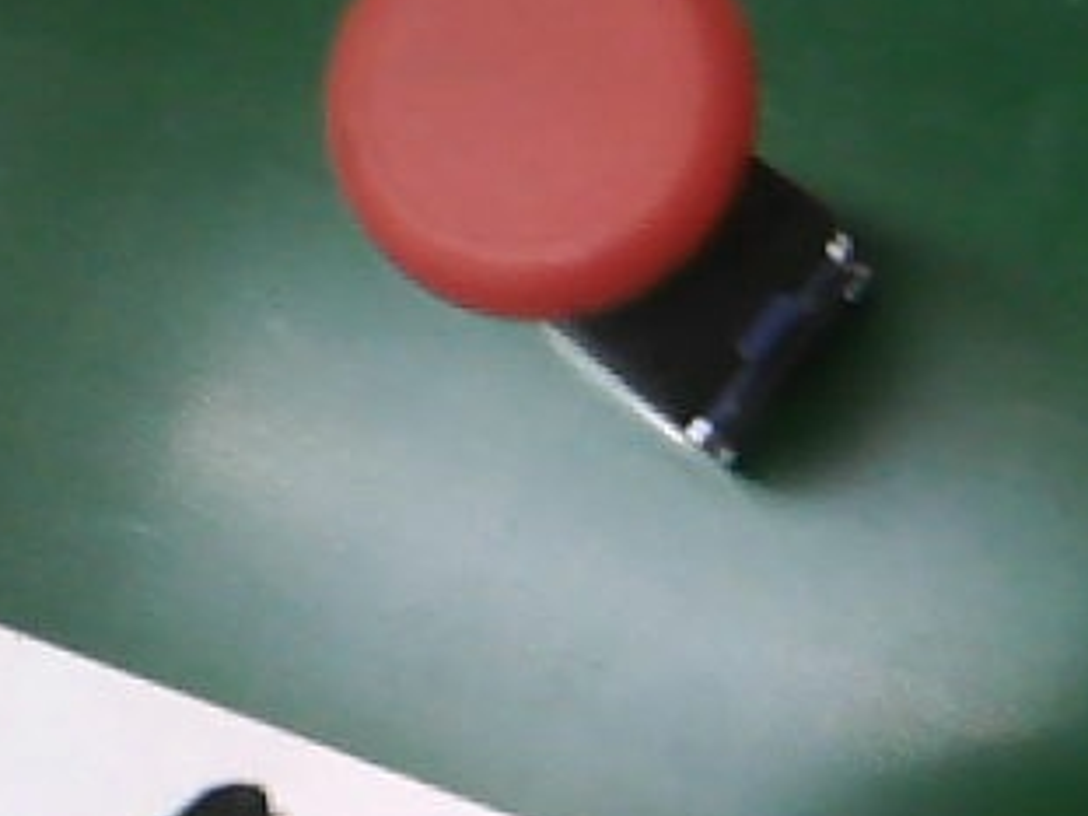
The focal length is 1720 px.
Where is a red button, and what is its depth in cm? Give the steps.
Position in the image: (544, 75)
Edges: (327, 101), (753, 101)
Span in pixels = 753 - 327 = 426 px
Actual span ≈ 3.4 cm
Depth = focal length × actual span / span in pixels = 1720 × 3.4 / 426 = 13.7 cm
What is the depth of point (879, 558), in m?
0.210
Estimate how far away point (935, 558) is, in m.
0.209
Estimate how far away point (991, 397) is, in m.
0.212
